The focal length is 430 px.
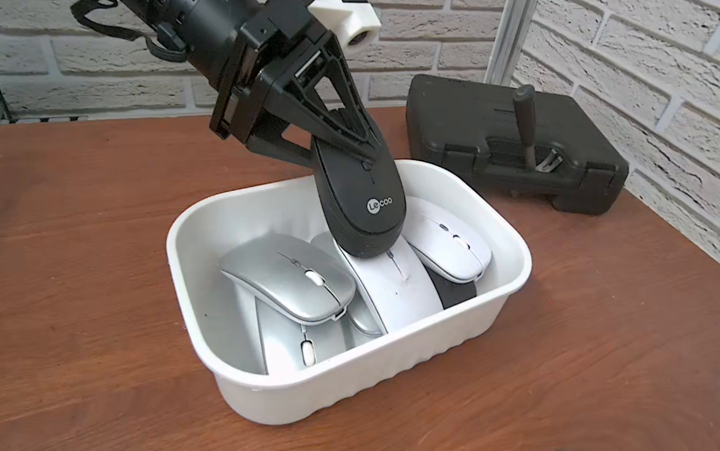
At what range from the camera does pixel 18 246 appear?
1.162ft

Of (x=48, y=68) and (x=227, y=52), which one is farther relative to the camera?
(x=48, y=68)

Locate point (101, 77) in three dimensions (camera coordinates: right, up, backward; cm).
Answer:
(-32.8, 17.5, -57.4)

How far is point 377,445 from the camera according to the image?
10.22 inches

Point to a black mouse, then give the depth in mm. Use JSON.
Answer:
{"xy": [360, 195], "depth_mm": 289}

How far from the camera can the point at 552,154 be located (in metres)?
0.467

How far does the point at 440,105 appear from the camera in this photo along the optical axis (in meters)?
0.504

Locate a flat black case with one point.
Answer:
(511, 154)

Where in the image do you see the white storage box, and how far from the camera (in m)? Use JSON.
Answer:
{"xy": [341, 385], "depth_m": 0.258}

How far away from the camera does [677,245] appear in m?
0.449

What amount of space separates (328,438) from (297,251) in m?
0.129

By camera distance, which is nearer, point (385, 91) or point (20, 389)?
point (20, 389)

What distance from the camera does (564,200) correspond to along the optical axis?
0.464 metres

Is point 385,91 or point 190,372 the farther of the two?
point 385,91

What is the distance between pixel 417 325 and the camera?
25.8cm

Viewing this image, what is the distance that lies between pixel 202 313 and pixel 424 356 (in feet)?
0.491

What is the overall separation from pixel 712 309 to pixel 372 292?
0.340m

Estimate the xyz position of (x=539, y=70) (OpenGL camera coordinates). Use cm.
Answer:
(30.3, 24.1, -70.0)

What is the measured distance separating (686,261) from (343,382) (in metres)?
0.404

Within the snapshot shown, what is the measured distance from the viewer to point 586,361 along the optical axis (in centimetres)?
32.1
